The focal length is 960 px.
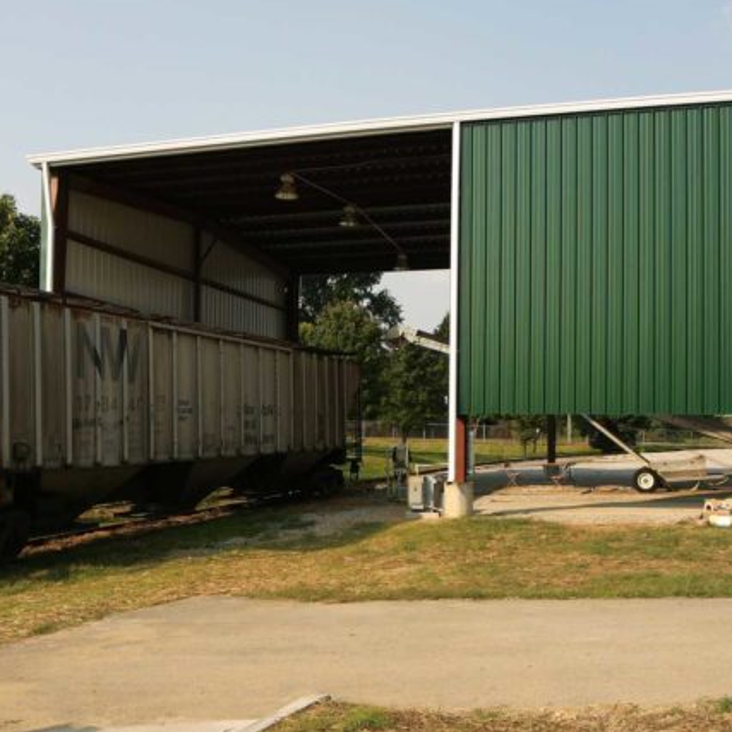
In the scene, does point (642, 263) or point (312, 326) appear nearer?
point (642, 263)

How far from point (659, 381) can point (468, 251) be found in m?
4.65

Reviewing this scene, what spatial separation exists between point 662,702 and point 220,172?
2042 centimetres

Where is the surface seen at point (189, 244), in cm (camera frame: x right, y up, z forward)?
(-516, 355, 2871)

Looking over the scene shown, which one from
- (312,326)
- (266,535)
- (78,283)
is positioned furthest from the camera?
(312,326)

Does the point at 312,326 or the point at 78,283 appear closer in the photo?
the point at 78,283

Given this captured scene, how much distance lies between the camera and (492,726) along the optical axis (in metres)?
5.76

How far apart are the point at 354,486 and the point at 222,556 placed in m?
15.5

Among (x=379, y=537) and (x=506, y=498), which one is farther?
(x=506, y=498)

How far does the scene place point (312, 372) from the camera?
25.9 m

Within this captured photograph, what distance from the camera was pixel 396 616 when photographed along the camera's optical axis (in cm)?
978

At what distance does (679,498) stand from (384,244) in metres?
13.5

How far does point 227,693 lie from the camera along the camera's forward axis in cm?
701

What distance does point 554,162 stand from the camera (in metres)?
19.3

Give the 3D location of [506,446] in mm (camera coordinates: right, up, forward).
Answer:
(9820, -5619, 66216)

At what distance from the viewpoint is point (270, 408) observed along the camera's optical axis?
23.2 meters

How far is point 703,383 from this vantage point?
18.4m

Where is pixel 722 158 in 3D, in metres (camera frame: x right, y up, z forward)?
(6.94, 4.03, 18.54)

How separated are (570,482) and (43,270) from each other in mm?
15834

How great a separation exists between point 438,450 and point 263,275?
2718 cm

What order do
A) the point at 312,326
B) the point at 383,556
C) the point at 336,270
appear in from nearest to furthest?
1. the point at 383,556
2. the point at 336,270
3. the point at 312,326

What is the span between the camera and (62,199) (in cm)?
2311

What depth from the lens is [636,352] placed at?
18679 millimetres
